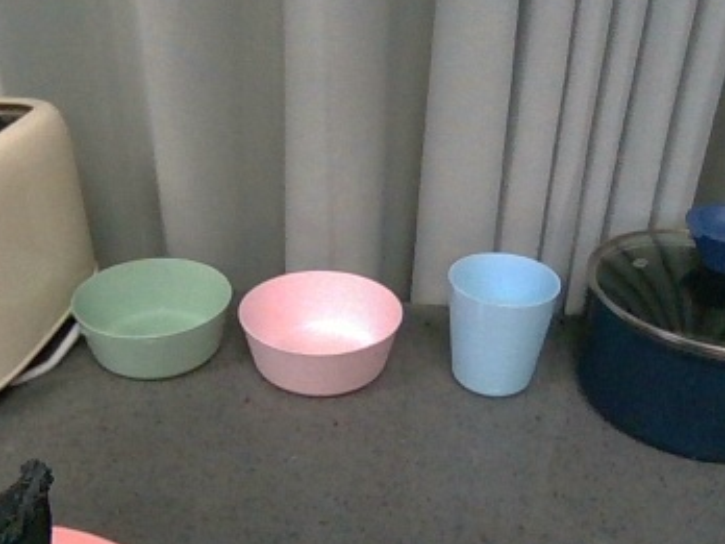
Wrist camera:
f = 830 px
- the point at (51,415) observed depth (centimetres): 54
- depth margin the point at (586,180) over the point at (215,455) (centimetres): 11
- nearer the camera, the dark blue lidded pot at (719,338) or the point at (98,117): dark blue lidded pot at (719,338)
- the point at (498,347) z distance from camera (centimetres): 55
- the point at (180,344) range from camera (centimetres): 57
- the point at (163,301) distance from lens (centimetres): 65
